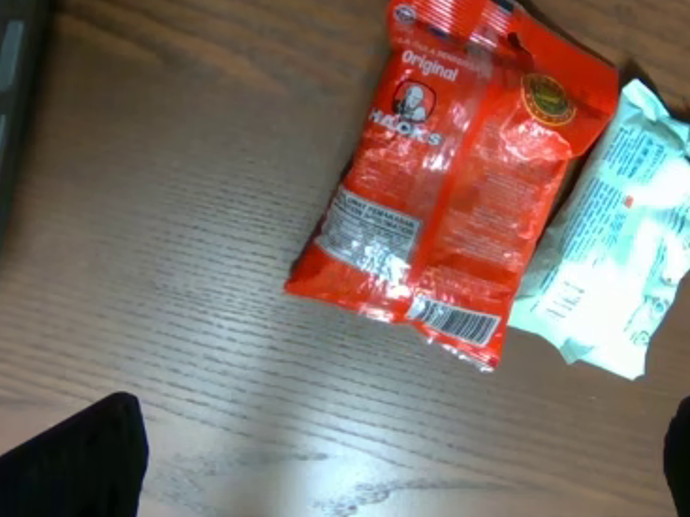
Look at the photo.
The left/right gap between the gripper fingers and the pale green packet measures 5 inches right.
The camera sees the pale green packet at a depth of 11 inches.
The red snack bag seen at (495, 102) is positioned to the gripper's right.
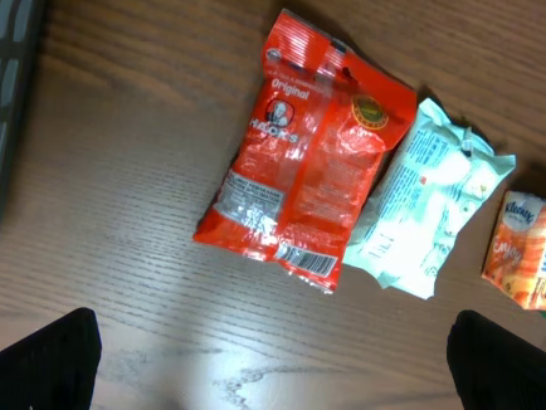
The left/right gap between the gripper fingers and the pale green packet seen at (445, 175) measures 5 inches right.
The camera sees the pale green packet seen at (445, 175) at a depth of 11 inches.
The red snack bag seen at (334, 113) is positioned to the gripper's right.
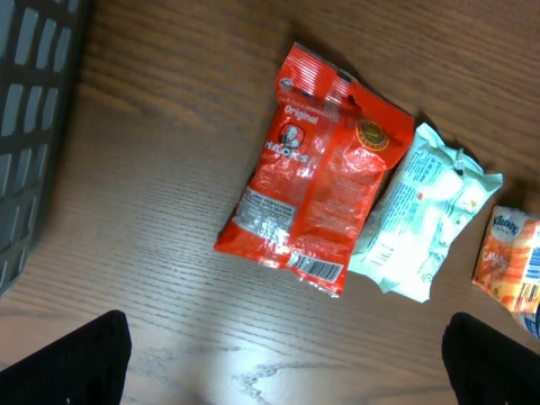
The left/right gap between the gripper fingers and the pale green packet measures 5 inches right.
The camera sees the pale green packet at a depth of 11 inches.
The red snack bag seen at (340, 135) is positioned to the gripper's right.
